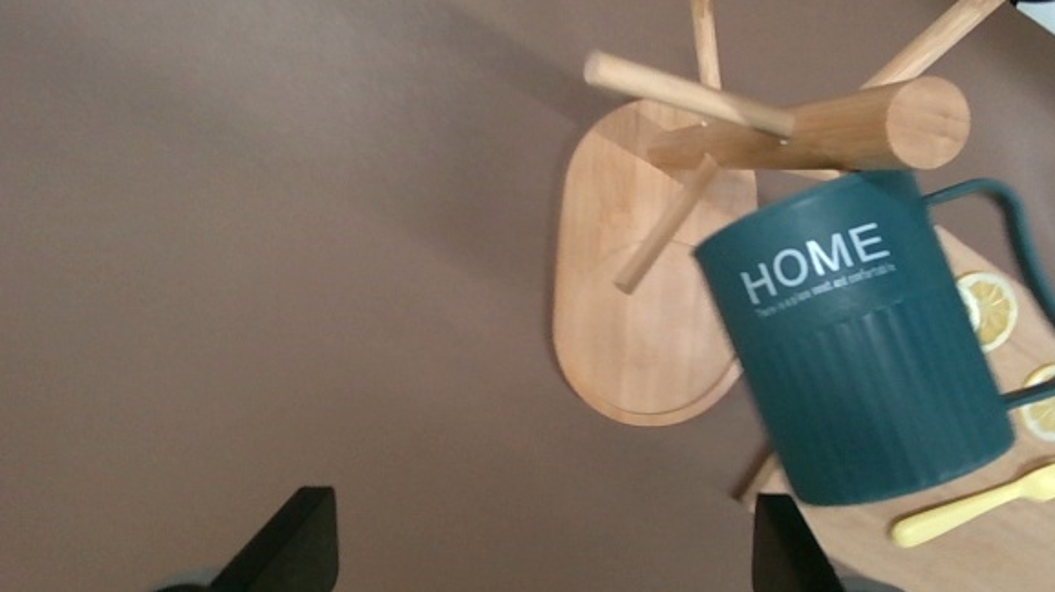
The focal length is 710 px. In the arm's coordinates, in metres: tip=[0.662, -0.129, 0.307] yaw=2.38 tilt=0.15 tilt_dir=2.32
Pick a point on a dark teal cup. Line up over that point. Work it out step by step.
Dark teal cup: at (871, 384)
Where the gripper would land: (505, 315)
Error right in the image ≈ 0.104 m
Error up in the image ≈ 0.019 m, after correcting for the viewing angle (in raw pixels, the point is below the landing spot)
Image right, in the arm's axes = (cos(yaw), sin(yaw)) = (cos(2.38), sin(2.38)) = (-0.724, 0.690)
Image up, in the arm's axes = (-sin(yaw), cos(yaw)) = (-0.690, -0.724)
Move = error right × image right + error up × image up = 0.104 × (-0.724, 0.690) + 0.019 × (-0.690, -0.724) = (-0.088, 0.058) m
Target = tip + move = (0.662, -0.129) + (-0.088, 0.058) = (0.574, -0.071) m
Distance to move = √((-0.088)² + 0.058²) = 0.105 m
Lined up to begin with (within 0.02 m)? 0.105 ≥ 0.02, so no
